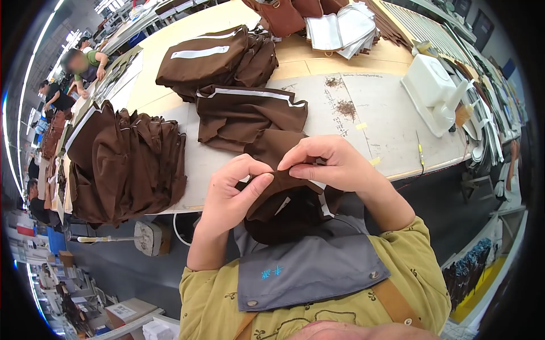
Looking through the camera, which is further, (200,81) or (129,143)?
(200,81)

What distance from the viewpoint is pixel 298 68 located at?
20.54 inches

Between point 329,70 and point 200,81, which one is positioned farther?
point 329,70

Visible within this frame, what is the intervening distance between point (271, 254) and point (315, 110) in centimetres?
38.7

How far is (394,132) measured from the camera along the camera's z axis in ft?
1.362

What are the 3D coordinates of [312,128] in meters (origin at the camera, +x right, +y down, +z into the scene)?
(0.124, -0.103, 0.453)

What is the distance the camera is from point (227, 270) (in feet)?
0.951

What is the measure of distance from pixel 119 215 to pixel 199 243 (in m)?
0.214

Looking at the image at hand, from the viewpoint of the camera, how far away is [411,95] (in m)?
0.417

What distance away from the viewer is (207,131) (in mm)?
479

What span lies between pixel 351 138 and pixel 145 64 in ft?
3.584

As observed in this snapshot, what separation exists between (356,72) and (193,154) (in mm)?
603

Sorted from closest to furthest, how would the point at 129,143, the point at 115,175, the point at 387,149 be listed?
the point at 115,175 < the point at 129,143 < the point at 387,149

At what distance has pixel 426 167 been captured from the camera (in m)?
0.366

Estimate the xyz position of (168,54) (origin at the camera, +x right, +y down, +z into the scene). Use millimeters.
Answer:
(-330, -380, 432)

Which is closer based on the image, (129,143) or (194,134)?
(129,143)

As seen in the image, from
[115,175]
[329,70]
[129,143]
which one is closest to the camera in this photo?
[115,175]

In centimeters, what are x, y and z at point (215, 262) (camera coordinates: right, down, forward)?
(-10.1, 19.4, 30.3)

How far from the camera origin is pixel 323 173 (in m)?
0.210

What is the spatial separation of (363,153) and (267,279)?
14.81 inches

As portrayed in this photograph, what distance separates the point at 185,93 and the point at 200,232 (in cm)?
41.1

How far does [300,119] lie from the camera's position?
1.460 ft

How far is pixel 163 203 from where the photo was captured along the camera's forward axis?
1.347 feet
